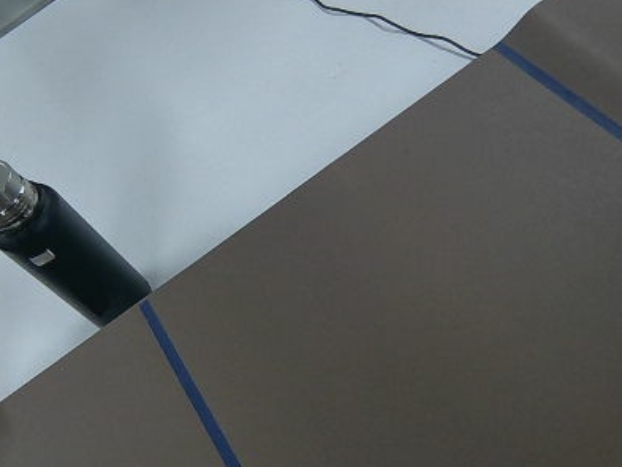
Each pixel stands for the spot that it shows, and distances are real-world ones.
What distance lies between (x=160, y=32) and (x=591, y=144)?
25.26 inches

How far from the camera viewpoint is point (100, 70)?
3.353ft

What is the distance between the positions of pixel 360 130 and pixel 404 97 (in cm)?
6.3

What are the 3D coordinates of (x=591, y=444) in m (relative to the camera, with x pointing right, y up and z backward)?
(0.184, -0.139, -0.478)

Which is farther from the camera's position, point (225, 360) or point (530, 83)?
point (530, 83)

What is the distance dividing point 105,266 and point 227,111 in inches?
11.53

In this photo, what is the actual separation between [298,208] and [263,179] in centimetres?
18.0

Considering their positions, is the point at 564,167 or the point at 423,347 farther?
the point at 564,167

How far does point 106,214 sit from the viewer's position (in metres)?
0.87

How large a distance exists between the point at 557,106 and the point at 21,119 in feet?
2.35

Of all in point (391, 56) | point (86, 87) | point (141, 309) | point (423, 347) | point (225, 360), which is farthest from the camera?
point (86, 87)

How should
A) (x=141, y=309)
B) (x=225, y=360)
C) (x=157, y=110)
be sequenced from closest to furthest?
1. (x=225, y=360)
2. (x=141, y=309)
3. (x=157, y=110)

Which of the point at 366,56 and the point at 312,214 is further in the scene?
the point at 366,56

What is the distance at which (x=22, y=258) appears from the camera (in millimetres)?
629

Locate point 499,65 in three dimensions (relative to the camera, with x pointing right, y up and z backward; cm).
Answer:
(17.0, 15.2, -67.6)

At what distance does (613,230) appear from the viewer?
55.6cm

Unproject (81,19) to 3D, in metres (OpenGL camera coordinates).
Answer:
(-0.337, 0.313, -1.101)

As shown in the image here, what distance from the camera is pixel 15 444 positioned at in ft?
2.01

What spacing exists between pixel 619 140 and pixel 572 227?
0.293 ft

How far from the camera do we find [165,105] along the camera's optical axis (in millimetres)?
945

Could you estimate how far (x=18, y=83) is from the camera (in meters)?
1.06

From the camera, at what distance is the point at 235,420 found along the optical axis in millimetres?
564

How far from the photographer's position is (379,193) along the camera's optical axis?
0.64m
